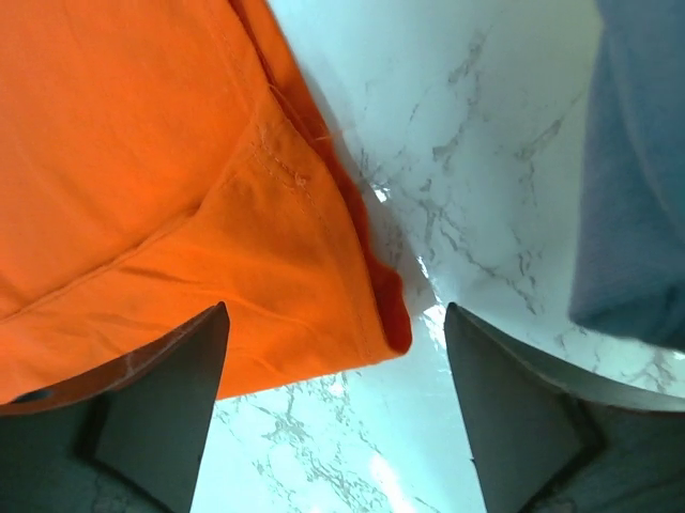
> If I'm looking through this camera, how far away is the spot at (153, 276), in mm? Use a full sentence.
In this image, the depth of the spot at (153, 276) is roughly 217 mm.
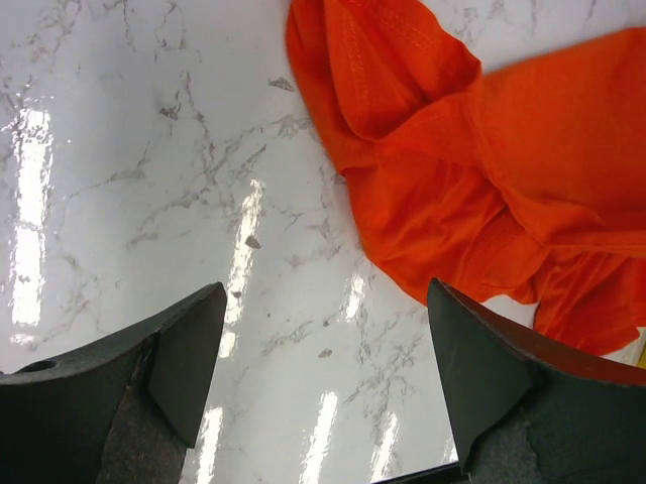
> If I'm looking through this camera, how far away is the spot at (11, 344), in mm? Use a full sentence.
In this image, the depth of the spot at (11, 344) is roughly 194 mm.
